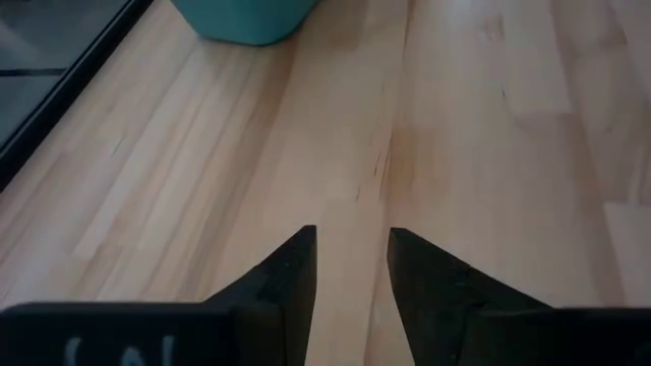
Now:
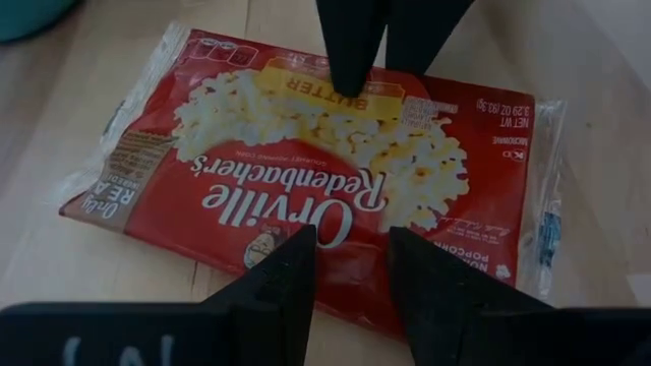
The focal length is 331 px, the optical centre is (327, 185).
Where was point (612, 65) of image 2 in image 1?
[633, 124]
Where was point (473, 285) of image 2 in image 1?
on the gripper
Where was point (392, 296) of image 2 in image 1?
on the gripper
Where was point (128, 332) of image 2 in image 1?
on the gripper
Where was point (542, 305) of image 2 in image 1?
on the gripper
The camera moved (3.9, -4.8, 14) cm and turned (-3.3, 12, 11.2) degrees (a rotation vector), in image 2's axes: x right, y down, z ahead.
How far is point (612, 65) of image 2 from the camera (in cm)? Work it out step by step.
In image 1: (633, 124)
Lens distortion: small
Without the rotation = (633, 124) rotated by (3.3, -12, -11.2) degrees = (512, 69)
Shift in x = 512 − 612 = -100 px
Pixels from centre = 512 − 327 = 185 px
Depth = (focal length × move right − pixels from centre × move ahead) ÷ shift = (331 × 3.9 − 185 × 14) ÷ (-100) = (1290.9 − 2590) ÷ (-100) = -1299.1 ÷ (-100) = 13.0 cm
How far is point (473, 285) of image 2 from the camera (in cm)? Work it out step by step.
In image 1: it moves with the camera, so can't triangulate
Depth ≈ 6.6 cm
